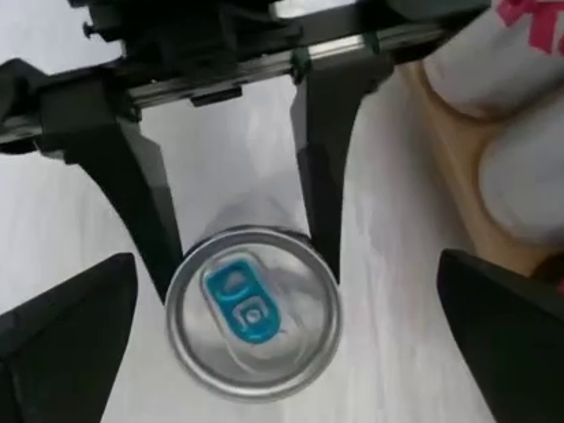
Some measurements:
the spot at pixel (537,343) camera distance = 8.3 cm
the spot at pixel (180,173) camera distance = 28.1 cm
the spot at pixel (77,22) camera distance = 29.5 cm
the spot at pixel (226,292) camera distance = 13.9 cm
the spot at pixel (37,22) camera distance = 29.3 cm
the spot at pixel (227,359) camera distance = 13.9 cm
